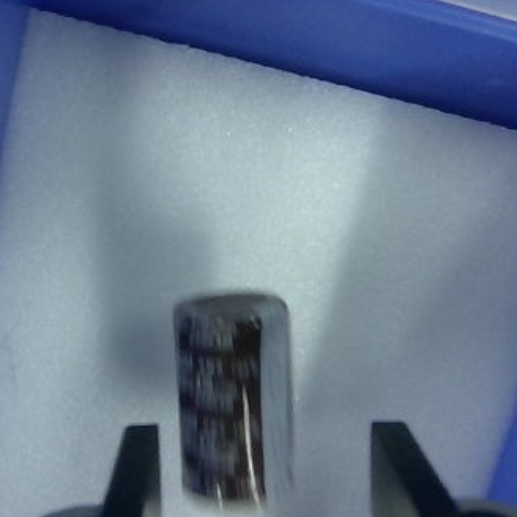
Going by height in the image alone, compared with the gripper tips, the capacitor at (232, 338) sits higher.
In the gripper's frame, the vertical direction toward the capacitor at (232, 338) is up.
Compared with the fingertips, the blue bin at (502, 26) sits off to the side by 6 cm right.
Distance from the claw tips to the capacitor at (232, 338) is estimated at 3 cm.
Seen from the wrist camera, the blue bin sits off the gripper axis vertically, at 10 cm up.
